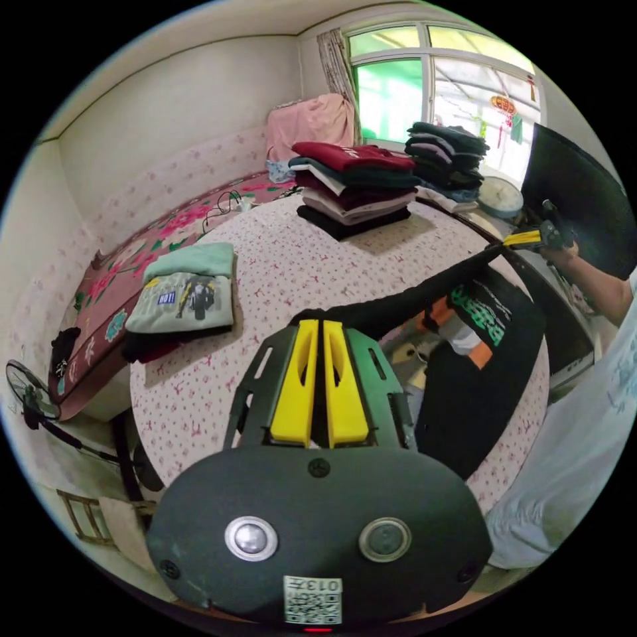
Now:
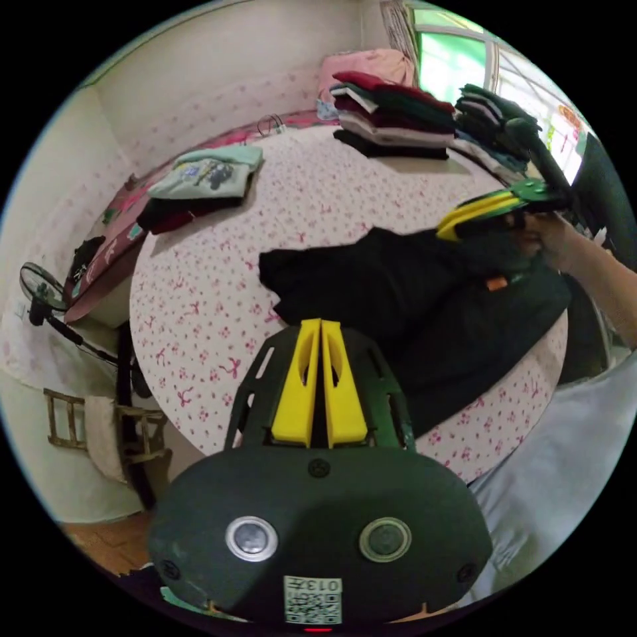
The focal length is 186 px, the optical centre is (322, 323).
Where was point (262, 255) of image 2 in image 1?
hidden
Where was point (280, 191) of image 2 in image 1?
[267, 306]
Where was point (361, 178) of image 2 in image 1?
[343, 275]
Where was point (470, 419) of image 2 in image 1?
[479, 475]
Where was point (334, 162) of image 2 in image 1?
[309, 255]
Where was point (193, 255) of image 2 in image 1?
[199, 395]
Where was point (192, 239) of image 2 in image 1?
[190, 373]
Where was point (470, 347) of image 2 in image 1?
[472, 434]
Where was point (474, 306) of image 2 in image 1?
[470, 399]
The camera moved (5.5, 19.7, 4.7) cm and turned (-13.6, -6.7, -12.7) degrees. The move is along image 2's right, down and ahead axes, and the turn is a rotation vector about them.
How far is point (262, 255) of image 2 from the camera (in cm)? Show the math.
In image 1: hidden, so can't triangulate
Depth ≈ 32.1 cm
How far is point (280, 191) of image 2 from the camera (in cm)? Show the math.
In image 1: (267, 306)
Lens distortion: too large to triangulate
Depth ≈ 47.8 cm
